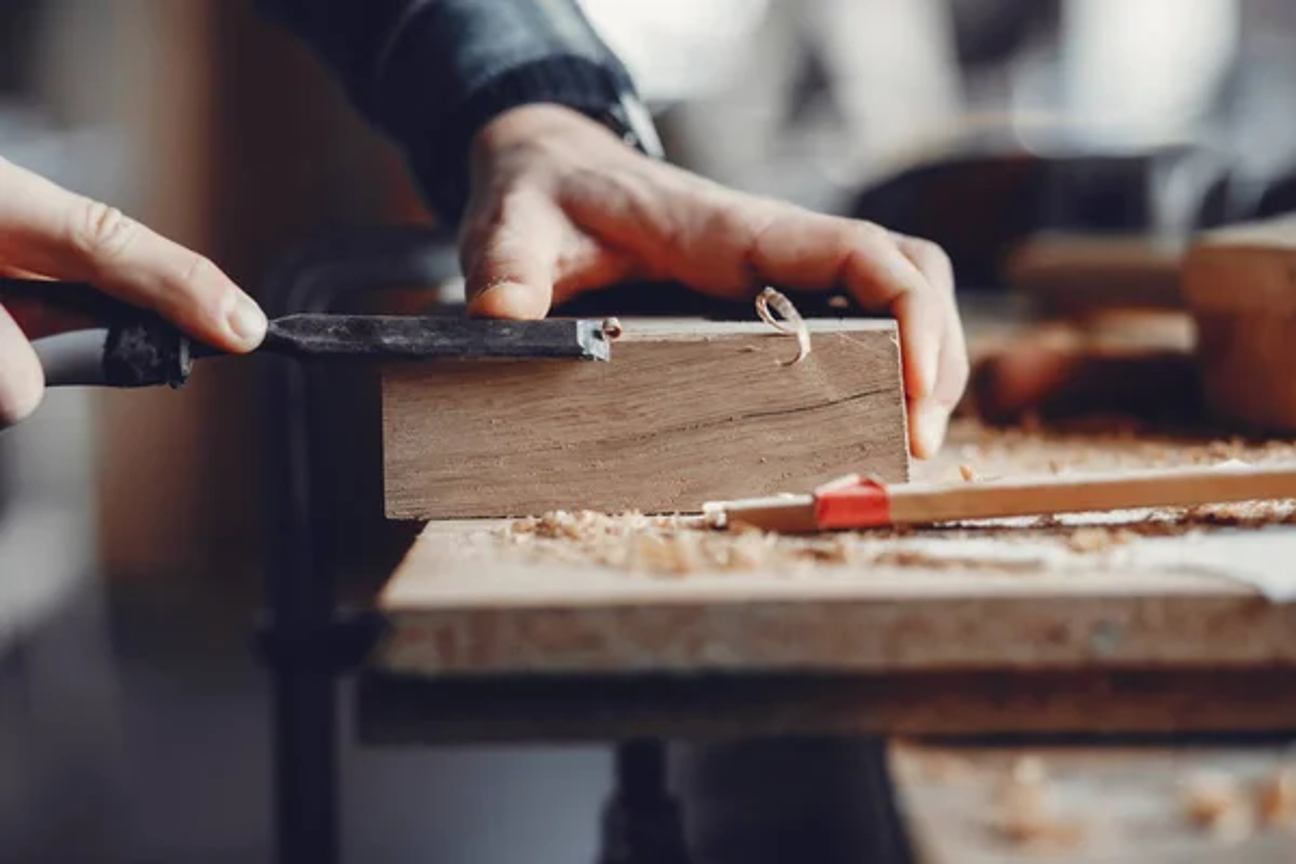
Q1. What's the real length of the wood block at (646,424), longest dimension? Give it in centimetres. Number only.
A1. 16.6

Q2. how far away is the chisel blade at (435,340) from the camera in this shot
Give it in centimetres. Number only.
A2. 70.4

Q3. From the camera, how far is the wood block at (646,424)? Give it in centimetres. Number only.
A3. 73.0

